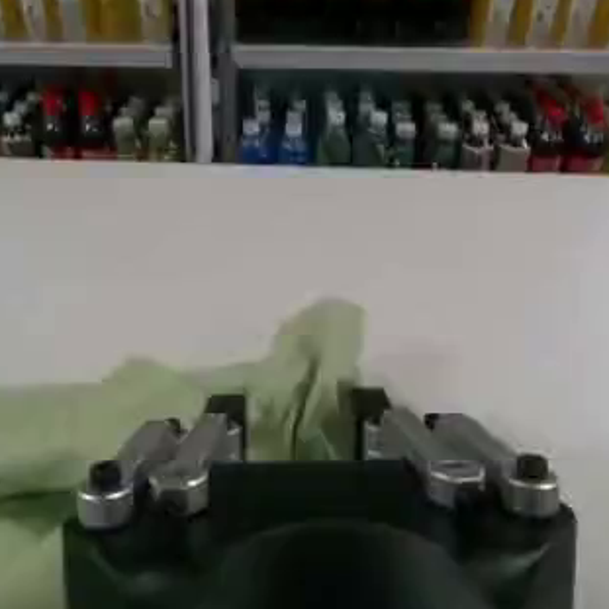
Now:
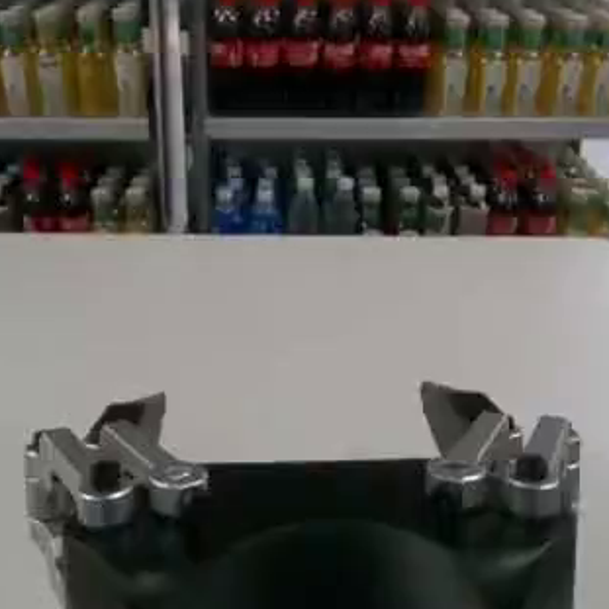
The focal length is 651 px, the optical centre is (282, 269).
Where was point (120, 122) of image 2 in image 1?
[143, 48]
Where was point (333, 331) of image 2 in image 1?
[365, 274]
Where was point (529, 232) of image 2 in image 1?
[575, 171]
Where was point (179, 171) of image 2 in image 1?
[204, 101]
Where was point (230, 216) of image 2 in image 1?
[256, 151]
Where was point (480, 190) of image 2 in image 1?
[522, 128]
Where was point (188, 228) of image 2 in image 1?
[213, 160]
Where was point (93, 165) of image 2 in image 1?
[115, 94]
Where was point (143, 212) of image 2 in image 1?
[167, 145]
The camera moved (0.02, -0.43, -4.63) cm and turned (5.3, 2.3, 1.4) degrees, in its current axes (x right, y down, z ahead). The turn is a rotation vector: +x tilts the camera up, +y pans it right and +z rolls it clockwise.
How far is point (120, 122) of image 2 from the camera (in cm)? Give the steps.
In image 1: (143, 48)
Lens distortion: small
With the camera's turn undone = (143, 48) rotated by (-5.3, -2.3, -1.4) degrees = (115, 115)
Parallax in y = 115 - 122 = -7 px, too small to triangulate
Depth by eye ≈ 123.8 cm
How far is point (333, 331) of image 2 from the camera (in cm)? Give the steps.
In image 1: (365, 274)
Lens distortion: small
With the camera's turn undone = (365, 274) rotated by (-5.3, -2.3, -1.4) degrees = (340, 333)
Parallax in x = 340 - 333 = 7 px, too small to triangulate
Depth by eye ≈ 45.7 cm
